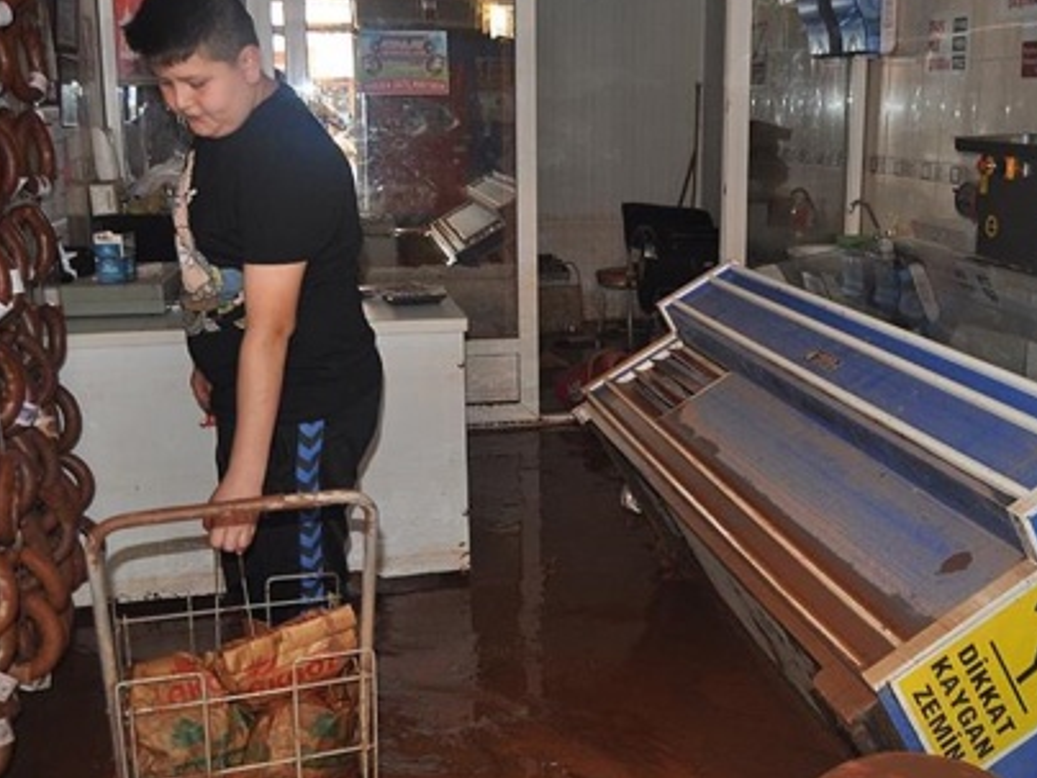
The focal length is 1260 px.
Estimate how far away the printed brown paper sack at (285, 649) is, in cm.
200.8
